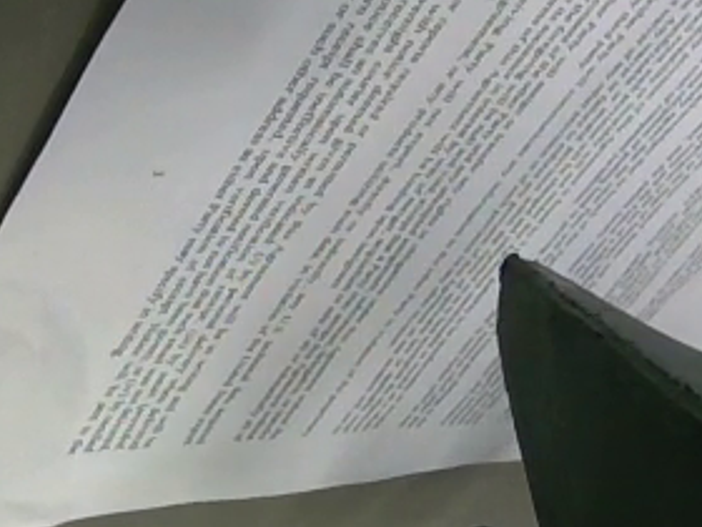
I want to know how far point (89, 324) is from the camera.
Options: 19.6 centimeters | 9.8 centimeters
19.6 centimeters
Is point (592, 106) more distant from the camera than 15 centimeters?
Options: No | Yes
Yes
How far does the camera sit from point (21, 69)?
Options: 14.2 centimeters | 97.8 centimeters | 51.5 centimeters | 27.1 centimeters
14.2 centimeters
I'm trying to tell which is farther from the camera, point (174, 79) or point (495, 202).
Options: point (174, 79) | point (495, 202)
point (495, 202)
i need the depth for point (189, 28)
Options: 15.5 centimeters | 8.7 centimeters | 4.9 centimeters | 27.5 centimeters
15.5 centimeters
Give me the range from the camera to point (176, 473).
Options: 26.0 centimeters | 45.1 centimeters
26.0 centimeters
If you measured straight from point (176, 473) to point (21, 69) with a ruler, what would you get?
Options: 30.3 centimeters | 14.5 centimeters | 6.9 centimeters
14.5 centimeters
